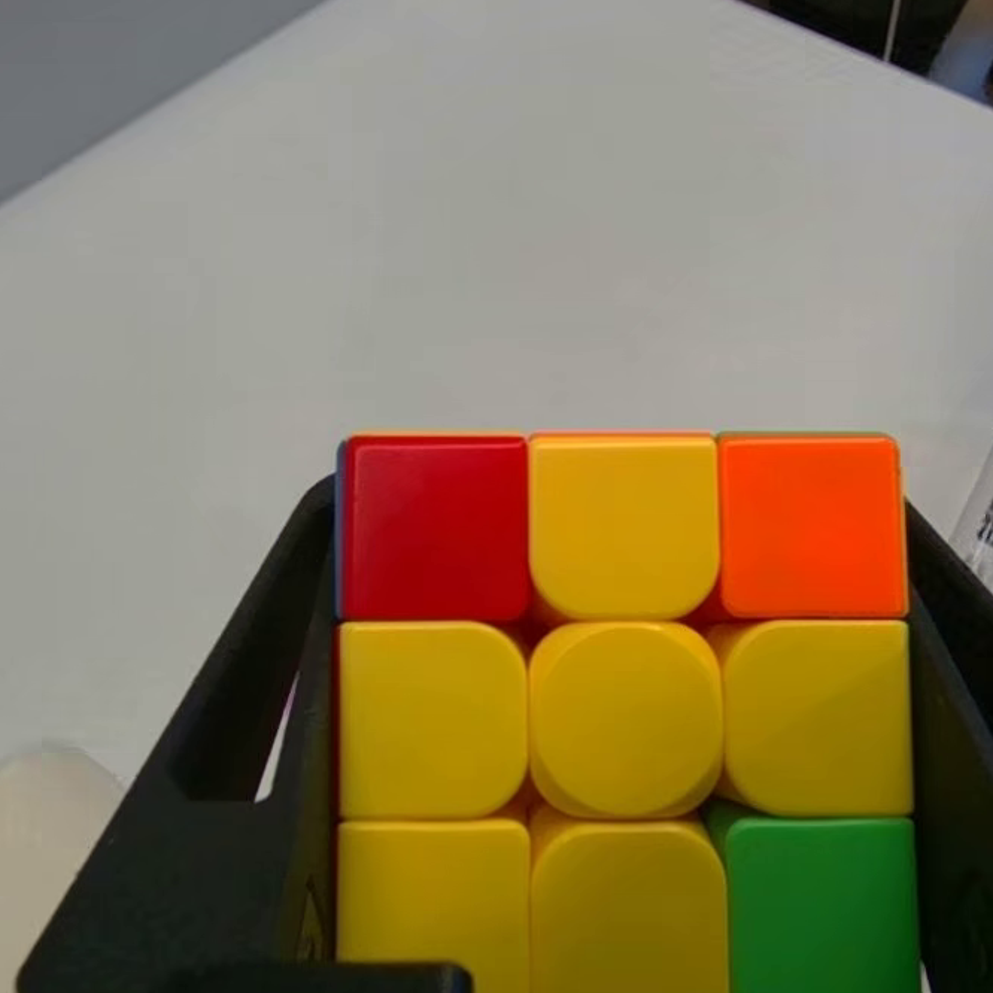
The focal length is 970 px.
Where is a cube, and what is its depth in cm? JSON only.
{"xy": [625, 722], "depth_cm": 9.6}
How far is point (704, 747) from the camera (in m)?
0.096
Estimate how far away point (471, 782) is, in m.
0.096
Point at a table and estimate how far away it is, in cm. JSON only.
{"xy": [160, 363], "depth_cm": 32.4}
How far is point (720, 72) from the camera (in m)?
0.430
